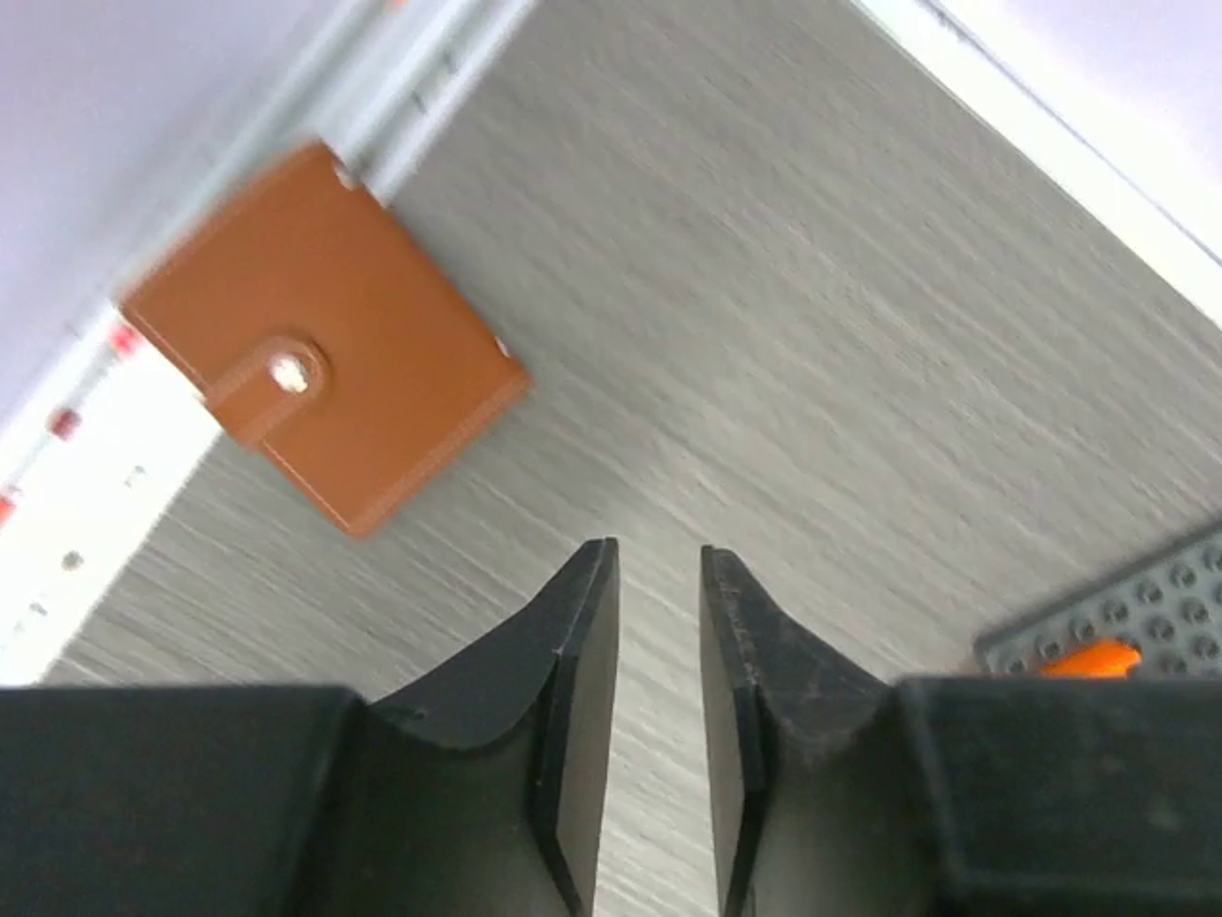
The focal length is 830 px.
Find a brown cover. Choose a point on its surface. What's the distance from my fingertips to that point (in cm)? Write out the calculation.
Where the fingertips would meet: at (652, 562), depth ≈ 14.9 cm
Brown cover: at (302, 281), depth ≈ 26.0 cm
Ahead = object depth - fingertip depth = 26.0 - 14.9 = 11.1 cm
Right of the fingertips ≈ -11.3 cm
Down from the fingertips ≈ -7.5 cm
Distance = √(ahead² + right² + down²) = √(11.1² + (-11.3)² + (-7.5)²) = 17.5 cm
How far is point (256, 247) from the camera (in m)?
0.257
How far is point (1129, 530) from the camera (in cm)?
33.2
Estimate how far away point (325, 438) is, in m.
0.264
